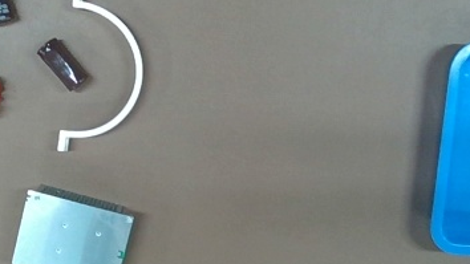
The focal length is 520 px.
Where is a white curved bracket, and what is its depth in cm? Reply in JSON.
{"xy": [78, 4], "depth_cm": 59.9}
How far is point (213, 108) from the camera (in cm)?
63.8
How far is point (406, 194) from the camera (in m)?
0.66
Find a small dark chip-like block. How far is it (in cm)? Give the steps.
Location: (52, 52)
Opposite edges: (45, 43), (81, 85)
Apparent span = √((81 - 45)² + (85 - 43)²) = 55 px
Real span ≈ 6.5 cm
Depth = focal length · real span / apparent span = 520 · 6.5 / 55 = 61.5 cm
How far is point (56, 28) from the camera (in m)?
0.62
